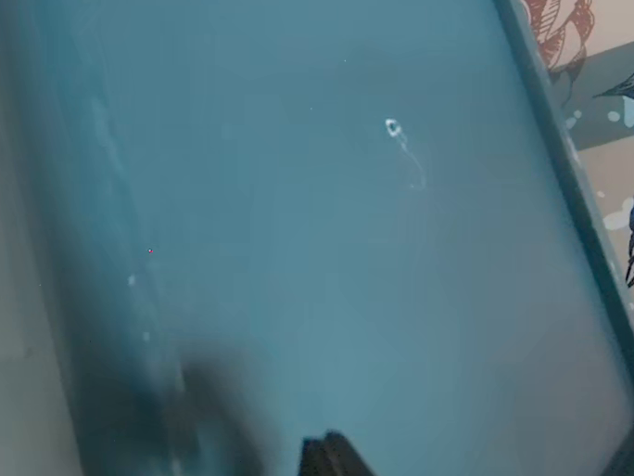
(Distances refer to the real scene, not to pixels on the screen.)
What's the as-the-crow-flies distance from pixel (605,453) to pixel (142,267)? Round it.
about 16 cm
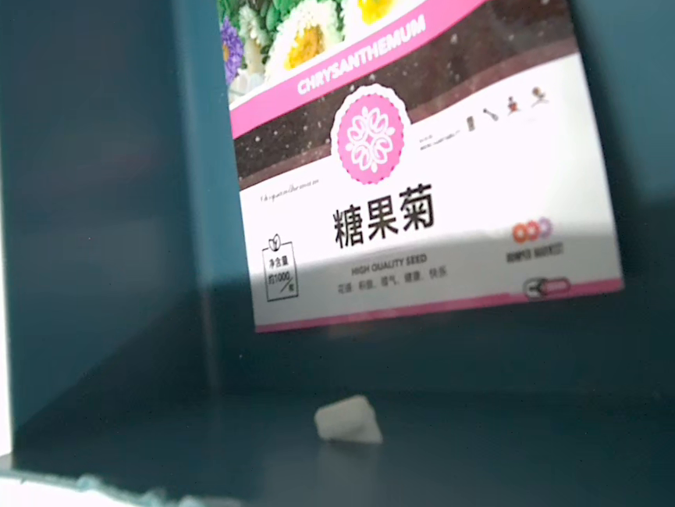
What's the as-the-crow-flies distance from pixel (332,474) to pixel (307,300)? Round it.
about 6 cm
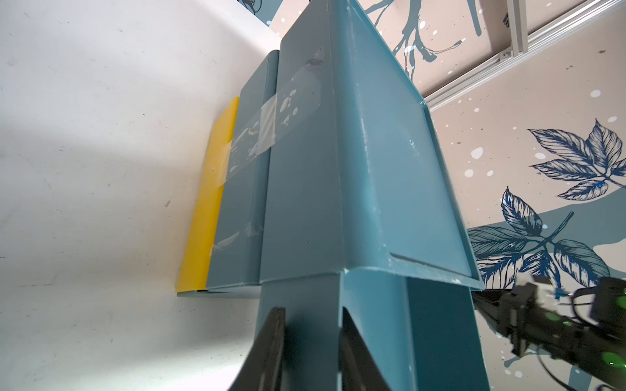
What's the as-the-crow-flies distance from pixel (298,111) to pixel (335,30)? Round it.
about 5 cm
